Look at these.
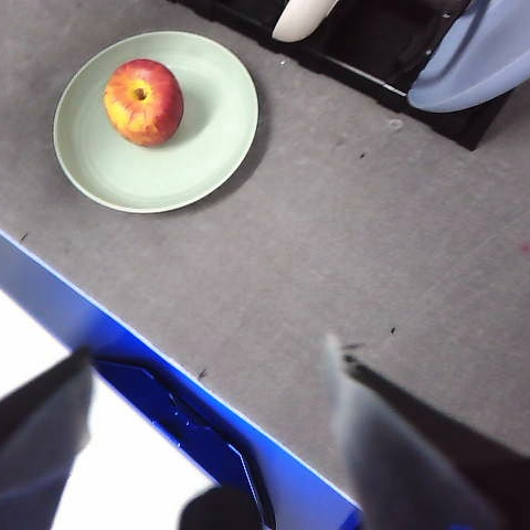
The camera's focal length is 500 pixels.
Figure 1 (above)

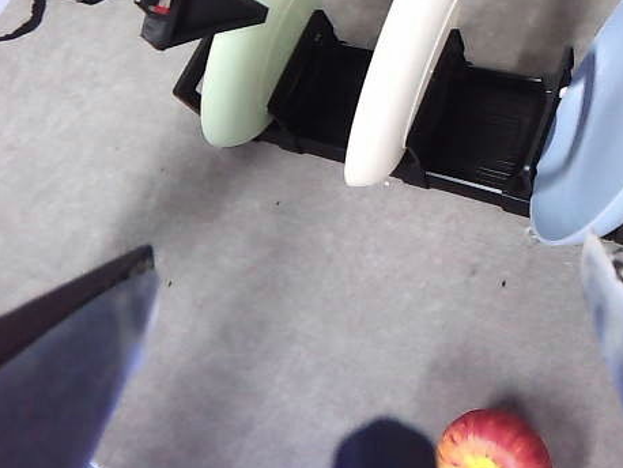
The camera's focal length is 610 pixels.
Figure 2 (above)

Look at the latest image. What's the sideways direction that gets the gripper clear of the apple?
Left.
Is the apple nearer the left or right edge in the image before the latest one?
Left.
